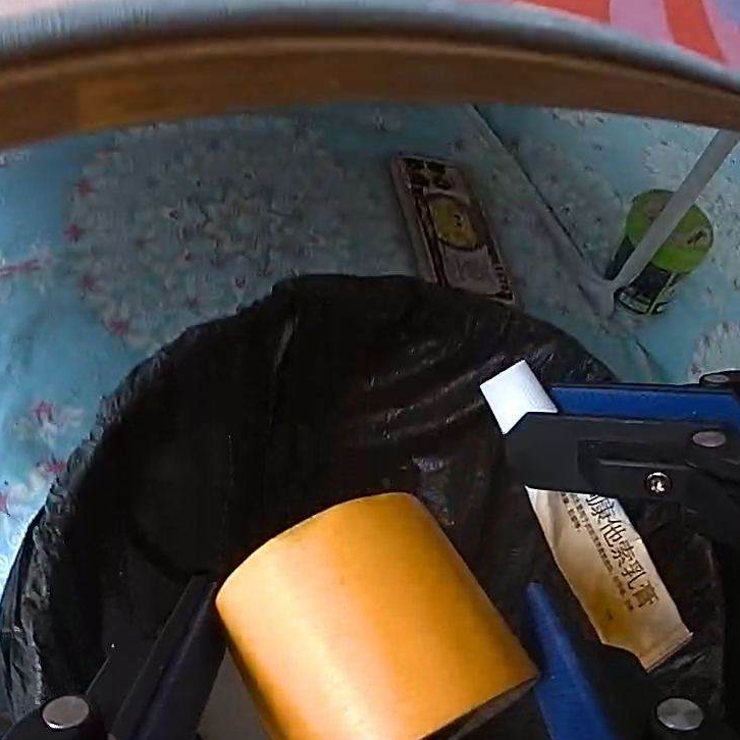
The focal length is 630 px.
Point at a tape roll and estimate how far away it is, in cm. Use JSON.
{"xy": [370, 646], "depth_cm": 9.2}
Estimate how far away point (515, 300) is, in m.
0.44
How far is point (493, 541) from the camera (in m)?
0.28
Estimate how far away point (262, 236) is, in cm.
38.8
